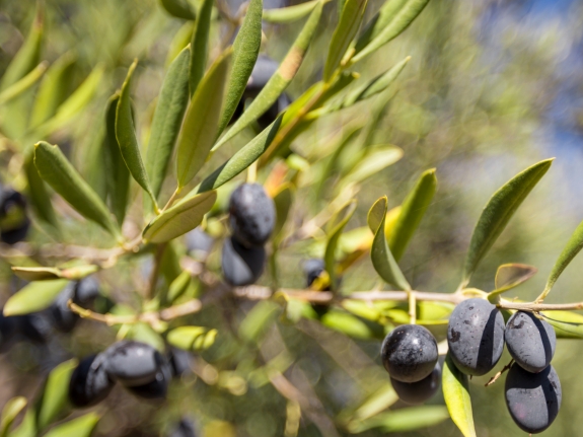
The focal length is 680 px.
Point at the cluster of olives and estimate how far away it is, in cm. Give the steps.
Location: (480, 359)
Endpoints: (381, 344), (557, 373)
Span in pixels = √((557 - 381)² + (373 - 344)²) = 178 px
True span ≈ 4.7 cm
Distance from the camera = focal length · true span / span in pixels = 680 · 4.7 / 178 = 18.0 cm
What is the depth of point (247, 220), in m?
0.22
